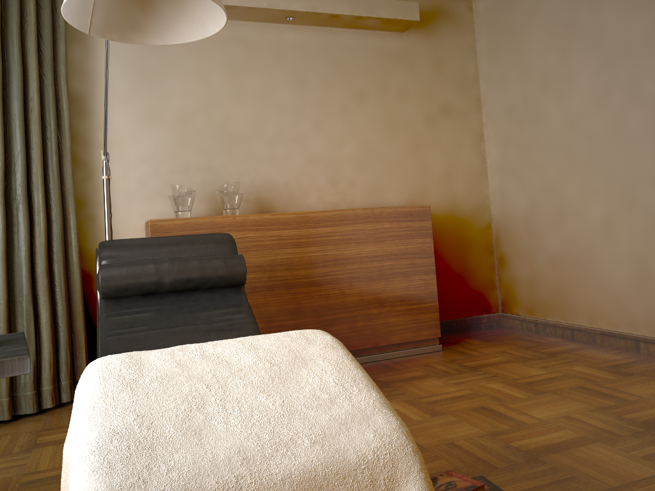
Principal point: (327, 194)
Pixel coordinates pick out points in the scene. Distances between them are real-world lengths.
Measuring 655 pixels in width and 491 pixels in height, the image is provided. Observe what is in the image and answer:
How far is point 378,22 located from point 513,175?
1419mm

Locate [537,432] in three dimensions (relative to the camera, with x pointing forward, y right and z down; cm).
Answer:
(202, 75, 85)

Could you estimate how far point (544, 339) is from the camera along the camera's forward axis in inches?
141

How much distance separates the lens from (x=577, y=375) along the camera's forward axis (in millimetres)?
2715

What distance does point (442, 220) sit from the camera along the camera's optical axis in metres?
4.05

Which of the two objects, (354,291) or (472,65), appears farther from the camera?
(472,65)

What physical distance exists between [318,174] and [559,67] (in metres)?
1.66

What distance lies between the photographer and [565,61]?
11.4ft

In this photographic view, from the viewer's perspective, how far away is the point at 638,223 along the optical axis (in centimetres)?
305

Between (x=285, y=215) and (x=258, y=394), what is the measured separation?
204 centimetres

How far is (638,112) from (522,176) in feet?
3.19

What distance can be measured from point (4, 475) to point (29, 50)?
1963mm

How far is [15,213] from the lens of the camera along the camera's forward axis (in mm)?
2715

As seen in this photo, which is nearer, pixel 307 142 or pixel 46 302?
pixel 46 302

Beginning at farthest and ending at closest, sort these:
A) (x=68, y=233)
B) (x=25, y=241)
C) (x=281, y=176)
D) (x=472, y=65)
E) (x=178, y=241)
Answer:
(x=472, y=65)
(x=281, y=176)
(x=68, y=233)
(x=25, y=241)
(x=178, y=241)

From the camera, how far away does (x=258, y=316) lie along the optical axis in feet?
10.1

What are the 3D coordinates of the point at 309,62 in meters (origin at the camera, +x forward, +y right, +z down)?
(3.79, -0.12, -0.89)

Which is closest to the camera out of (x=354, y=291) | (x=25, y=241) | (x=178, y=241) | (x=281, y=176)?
(x=178, y=241)

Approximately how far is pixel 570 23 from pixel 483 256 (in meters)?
1.68

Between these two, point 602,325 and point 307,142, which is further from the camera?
point 307,142

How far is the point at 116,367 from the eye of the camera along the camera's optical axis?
123 centimetres

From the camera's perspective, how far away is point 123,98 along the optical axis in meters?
3.34

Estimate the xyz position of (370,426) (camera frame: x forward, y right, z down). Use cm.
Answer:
(109, 8, 45)
